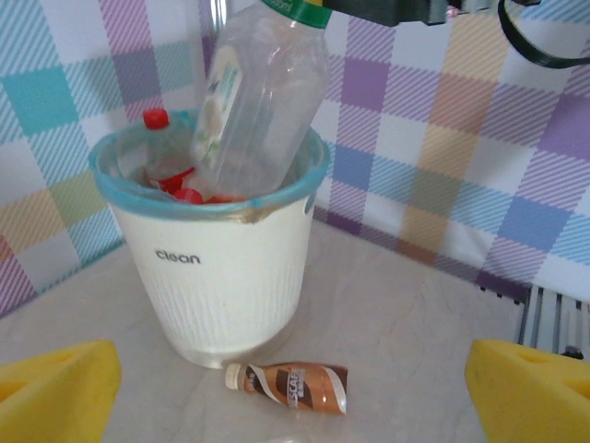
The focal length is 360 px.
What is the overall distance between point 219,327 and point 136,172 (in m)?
0.225

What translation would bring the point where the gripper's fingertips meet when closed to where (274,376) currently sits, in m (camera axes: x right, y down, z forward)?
(-0.021, 0.163, 0.373)

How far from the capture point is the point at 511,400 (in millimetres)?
76

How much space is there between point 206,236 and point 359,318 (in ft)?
1.152

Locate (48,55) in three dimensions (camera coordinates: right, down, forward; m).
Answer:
(-0.359, -0.248, 0.533)

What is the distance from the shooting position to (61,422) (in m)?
0.071

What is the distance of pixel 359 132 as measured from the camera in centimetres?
73.0

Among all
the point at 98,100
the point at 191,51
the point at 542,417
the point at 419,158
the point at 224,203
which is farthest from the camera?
the point at 191,51

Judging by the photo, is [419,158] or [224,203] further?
[419,158]

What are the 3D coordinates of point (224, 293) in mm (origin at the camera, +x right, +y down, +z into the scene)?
(-74, 80, 413)

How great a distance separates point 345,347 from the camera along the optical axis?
0.557 meters

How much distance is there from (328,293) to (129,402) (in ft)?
1.146

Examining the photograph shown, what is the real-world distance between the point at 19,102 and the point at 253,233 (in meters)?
0.435

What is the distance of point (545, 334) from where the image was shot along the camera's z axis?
1.920 ft

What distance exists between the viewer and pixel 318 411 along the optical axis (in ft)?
1.490

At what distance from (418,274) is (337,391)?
1.092 ft

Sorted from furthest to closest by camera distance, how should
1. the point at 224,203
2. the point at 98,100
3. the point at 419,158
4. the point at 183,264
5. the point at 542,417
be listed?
1. the point at 419,158
2. the point at 98,100
3. the point at 183,264
4. the point at 224,203
5. the point at 542,417

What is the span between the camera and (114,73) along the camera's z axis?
0.627 meters

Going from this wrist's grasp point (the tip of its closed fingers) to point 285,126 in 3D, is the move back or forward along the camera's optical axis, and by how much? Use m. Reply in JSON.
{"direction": "forward", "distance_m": 0.214}

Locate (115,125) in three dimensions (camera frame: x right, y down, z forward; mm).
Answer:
(-321, -180, 664)

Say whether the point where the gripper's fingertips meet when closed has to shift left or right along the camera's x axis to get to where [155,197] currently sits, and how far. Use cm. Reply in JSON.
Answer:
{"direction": "left", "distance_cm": 12.6}

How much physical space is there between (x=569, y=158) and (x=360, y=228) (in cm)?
41.1

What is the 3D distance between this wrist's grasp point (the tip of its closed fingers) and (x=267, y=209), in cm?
26.0

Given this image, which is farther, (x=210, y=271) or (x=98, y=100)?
(x=98, y=100)

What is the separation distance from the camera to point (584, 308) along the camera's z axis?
2.072 ft

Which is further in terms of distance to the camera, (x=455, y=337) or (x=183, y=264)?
(x=455, y=337)

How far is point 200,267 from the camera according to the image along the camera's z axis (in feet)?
1.256
